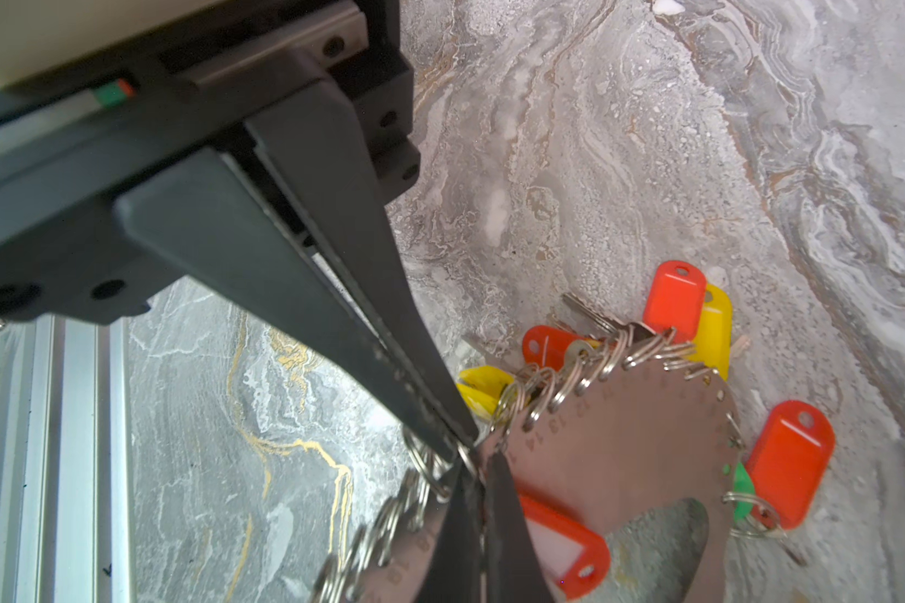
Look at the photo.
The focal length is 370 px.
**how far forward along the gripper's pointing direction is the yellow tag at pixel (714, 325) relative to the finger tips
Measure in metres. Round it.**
0.07 m

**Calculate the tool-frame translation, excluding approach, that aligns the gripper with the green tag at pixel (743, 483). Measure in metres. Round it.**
right 0.10 m and down 0.05 m

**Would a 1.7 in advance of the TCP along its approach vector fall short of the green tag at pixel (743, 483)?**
no

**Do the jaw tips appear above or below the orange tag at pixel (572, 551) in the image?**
above

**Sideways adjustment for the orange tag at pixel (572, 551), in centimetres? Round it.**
right 3 cm

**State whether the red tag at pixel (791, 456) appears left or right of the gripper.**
right

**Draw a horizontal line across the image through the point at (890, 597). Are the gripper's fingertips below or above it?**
above

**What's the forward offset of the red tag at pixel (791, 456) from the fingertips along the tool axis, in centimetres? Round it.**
3 cm

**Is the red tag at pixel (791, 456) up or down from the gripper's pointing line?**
down

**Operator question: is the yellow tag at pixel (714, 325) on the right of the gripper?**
yes

